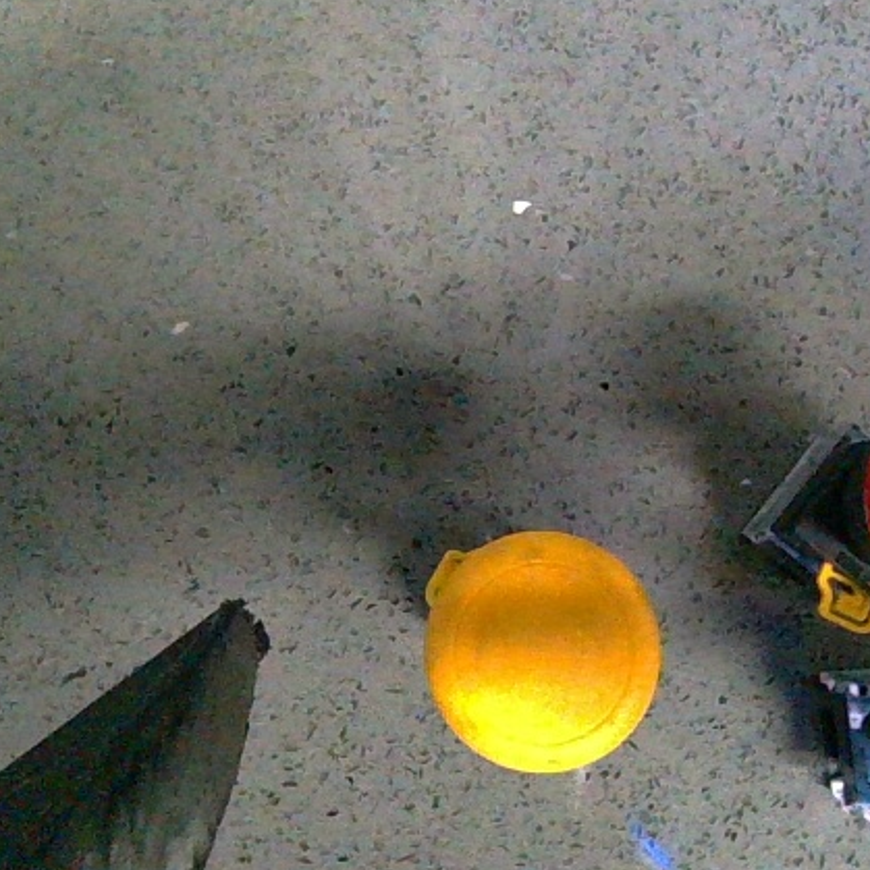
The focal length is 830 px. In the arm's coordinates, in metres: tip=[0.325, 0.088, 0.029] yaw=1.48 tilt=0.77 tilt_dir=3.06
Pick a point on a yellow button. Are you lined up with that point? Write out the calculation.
Yellow button: pixel (545, 650)
Going straight down, the gripper lands at: (564, 642)
Gap right in the picture ≈ -0.003 m
Gap up in the picture ≈ -0.001 m
Picture right, in the arm's axes = (cos(yaw), sin(yaw)) = (cos(1.48), sin(1.48)) = (0.091, 0.996)
Picture up, in the arm's axes = (-sin(yaw), cos(yaw)) = (-0.996, 0.091)
Move = gap right * picture right + gap up * picture up = -0.003 * (0.091, 0.996) + (-0.001) * (-0.996, 0.091) = (0.001, -0.003) m
Target = tip + move = (0.325, 0.088) + (0.001, -0.003) = (0.326, 0.085) m
Length of the move = sqrt(0.001^2 + (-0.003)^2) = 0.003 m
Lined up (within 0.02 m)? 0.003 < 0.02, so yes
